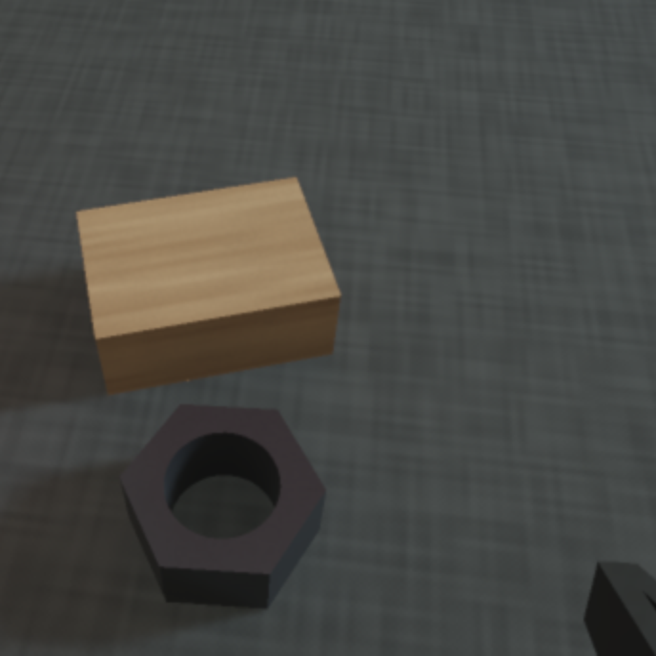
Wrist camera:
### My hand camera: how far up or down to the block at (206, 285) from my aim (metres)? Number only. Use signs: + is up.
+0.016

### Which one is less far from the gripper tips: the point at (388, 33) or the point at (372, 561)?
point at (372, 561)

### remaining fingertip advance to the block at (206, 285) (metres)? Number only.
0.051

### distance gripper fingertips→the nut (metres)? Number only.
0.033

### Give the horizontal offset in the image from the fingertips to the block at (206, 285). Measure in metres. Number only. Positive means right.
+0.003

